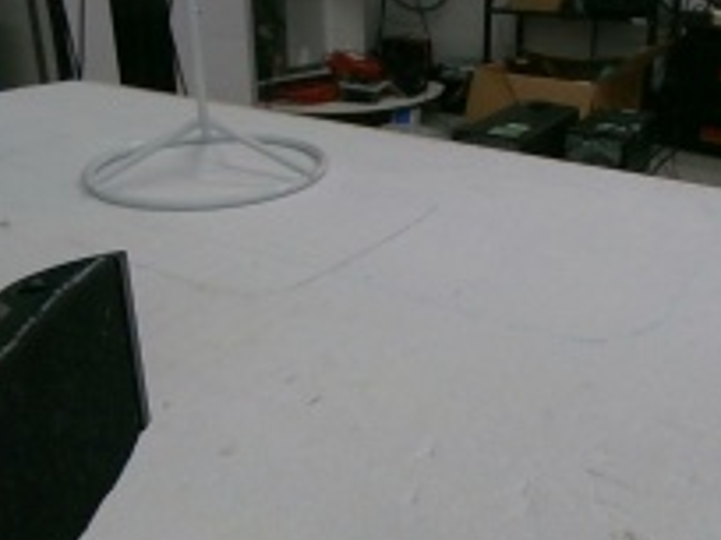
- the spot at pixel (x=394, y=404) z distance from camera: 234 mm.
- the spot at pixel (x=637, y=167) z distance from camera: 1838 mm.
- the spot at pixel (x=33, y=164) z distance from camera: 476 mm.
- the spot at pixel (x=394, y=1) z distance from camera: 3415 mm.
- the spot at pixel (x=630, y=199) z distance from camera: 396 mm.
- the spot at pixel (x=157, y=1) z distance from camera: 1343 mm.
